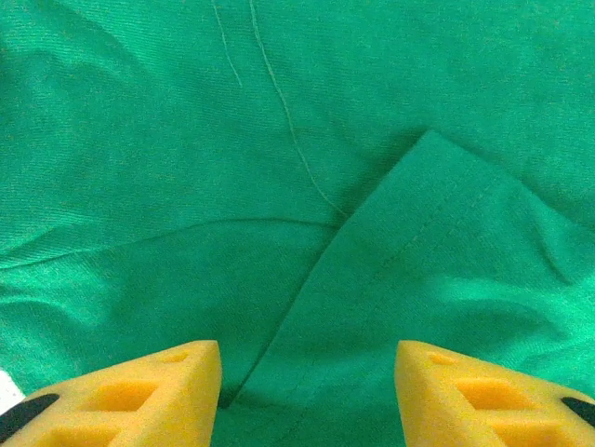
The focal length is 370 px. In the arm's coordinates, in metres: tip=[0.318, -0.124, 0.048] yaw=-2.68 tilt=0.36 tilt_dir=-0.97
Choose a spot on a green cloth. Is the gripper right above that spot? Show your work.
Green cloth: at (493, 100)
Spot straight below the gripper: (309, 339)
Gap right in the image: about 0.050 m
Gap up in the image: about 0.068 m
Image right, in the arm's axes = (cos(yaw), sin(yaw)) = (cos(-2.68), sin(-2.68)) = (-0.895, -0.445)
Image up, in the arm's axes = (-sin(yaw), cos(yaw)) = (0.445, -0.895)
Move = gap right * image right + gap up * image up = 0.050 * (-0.895, -0.445) + 0.068 * (0.445, -0.895) = (-0.014, -0.083) m
Target = tip + move = (0.318, -0.124) + (-0.014, -0.083) = (0.304, -0.207) m
Length of the move = sqrt((-0.014)^2 + (-0.083)^2) = 0.084 m
Lined up (within 0.02 m)? 0.084 >= 0.02, so no
